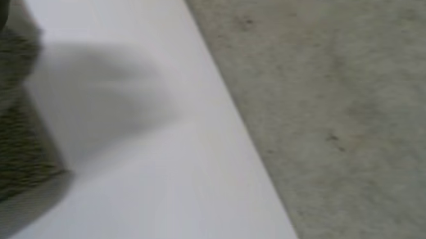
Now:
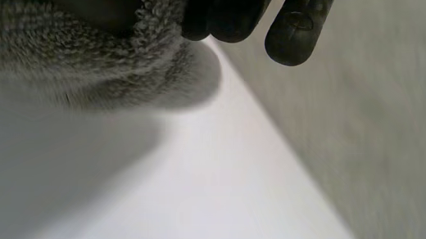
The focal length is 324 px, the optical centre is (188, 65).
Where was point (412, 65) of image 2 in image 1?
[425, 53]
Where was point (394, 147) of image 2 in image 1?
[384, 159]
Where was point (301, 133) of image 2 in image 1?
[270, 125]
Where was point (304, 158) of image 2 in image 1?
[269, 156]
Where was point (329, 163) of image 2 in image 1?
[299, 167]
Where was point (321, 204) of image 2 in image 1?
[280, 217]
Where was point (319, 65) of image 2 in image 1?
[306, 41]
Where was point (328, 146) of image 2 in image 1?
[301, 146]
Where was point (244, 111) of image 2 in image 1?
[199, 81]
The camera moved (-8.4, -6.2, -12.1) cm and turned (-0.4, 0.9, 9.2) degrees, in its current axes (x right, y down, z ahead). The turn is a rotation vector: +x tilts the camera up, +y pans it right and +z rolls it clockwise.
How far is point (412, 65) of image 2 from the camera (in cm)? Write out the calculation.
Same point in image 1: (425, 53)
Lens distortion: small
With the camera's turn undone = (425, 53) rotated by (0.4, -0.9, -9.2) degrees = (412, 14)
Disparity in y = 14 - 65 = -51 px
Pixels from centre = 14 - 65 = -51 px
Depth = (focal length * move down - pixels from centre * move ahead) / disparity = (324 * (-6.2) - (-51) * (-12.1)) / (-51) = (-2008.8 - 617.1) / (-51) = -2625.9 / (-51) = 51.5 cm
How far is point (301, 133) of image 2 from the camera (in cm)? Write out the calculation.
Same point in image 1: (270, 125)
Lens distortion: small
With the camera's turn undone = (270, 125) rotated by (0.4, -0.9, -9.2) degrees = (273, 109)
Disparity in x = 273 - 301 = -28 px
Pixels from centre = 273 - 188 = 85 px
Depth = (focal length * move right - pixels from centre * move ahead) / disparity = (324 * (-8.4) - 85 * (-12.1)) / (-28) = (-2721.6 - (-1028.5)) / (-28) = -1693.1 / (-28) = 60.5 cm
